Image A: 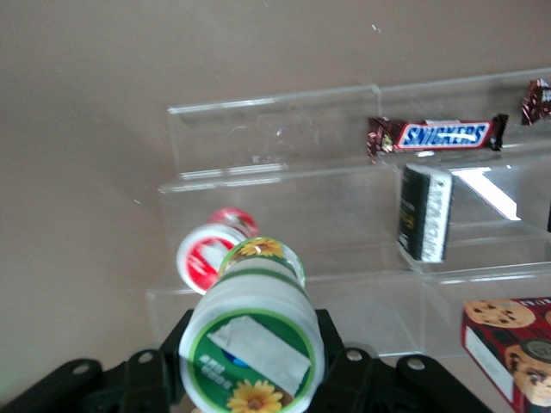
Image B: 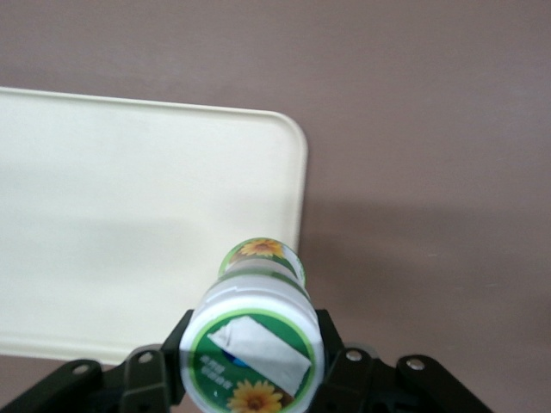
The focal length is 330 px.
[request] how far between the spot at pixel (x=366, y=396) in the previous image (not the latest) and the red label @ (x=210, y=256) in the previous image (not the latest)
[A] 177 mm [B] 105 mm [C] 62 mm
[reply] A
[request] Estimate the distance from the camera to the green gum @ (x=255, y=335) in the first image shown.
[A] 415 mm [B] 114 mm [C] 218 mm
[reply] B
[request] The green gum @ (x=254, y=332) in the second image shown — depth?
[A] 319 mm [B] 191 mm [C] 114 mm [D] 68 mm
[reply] C
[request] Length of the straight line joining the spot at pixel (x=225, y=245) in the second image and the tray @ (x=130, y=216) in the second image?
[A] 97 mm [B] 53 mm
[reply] A
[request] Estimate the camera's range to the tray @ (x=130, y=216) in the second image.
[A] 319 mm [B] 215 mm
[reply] A
